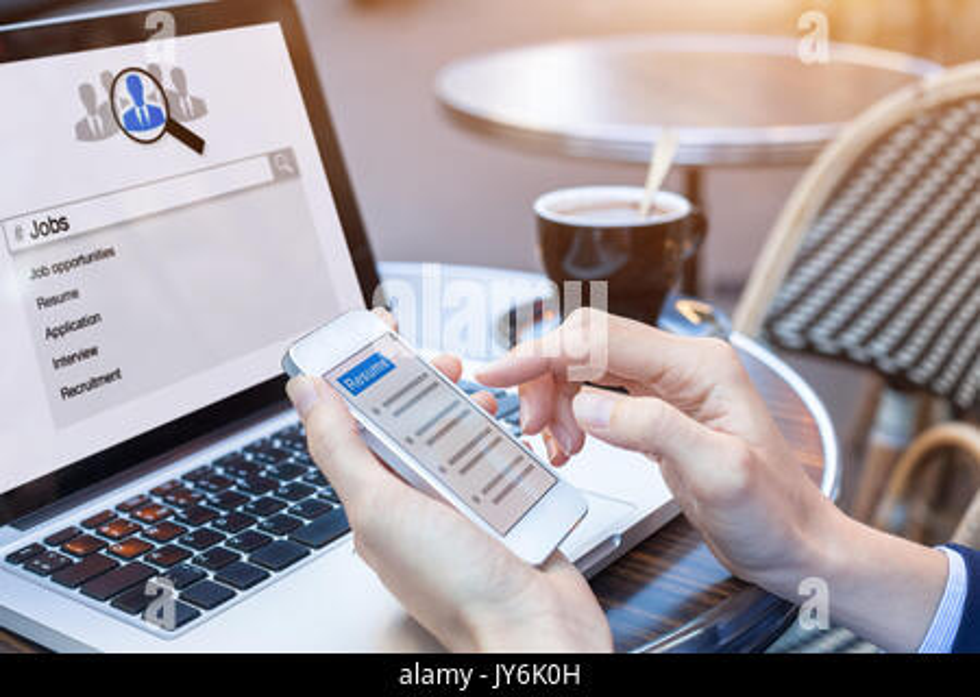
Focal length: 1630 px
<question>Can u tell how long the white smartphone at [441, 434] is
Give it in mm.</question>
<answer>113 millimetres</answer>
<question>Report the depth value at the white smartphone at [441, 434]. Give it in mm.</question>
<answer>570 millimetres</answer>
